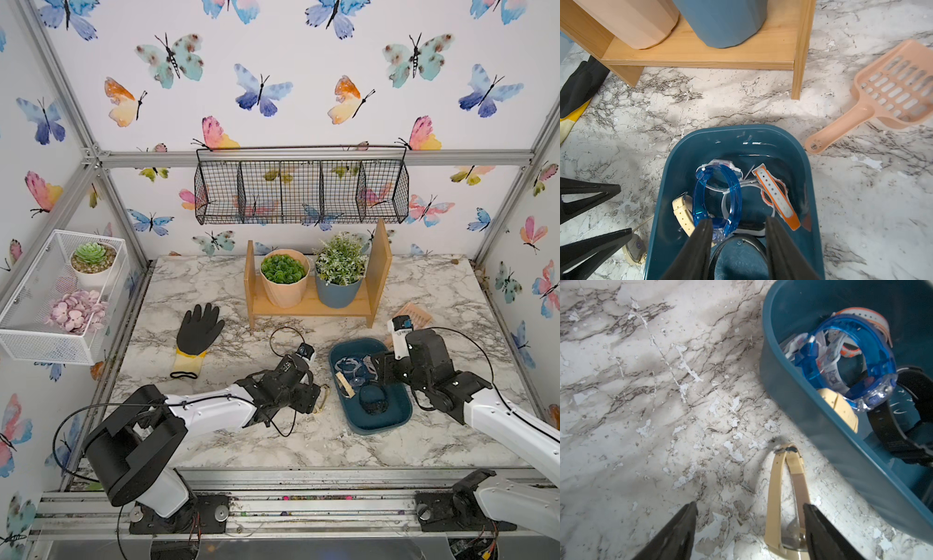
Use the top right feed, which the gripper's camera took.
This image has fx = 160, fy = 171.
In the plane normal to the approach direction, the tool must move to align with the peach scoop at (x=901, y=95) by 223 mm to the right and 43 mm up.
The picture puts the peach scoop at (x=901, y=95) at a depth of 210 mm.
